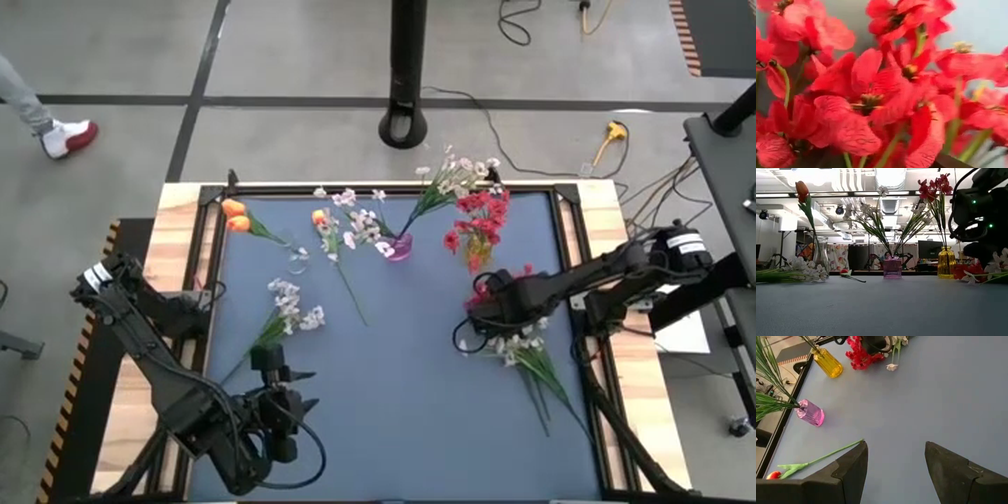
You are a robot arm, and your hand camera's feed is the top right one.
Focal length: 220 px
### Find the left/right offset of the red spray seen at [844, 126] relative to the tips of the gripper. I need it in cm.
1.5 to the left

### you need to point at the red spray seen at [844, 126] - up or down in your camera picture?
up

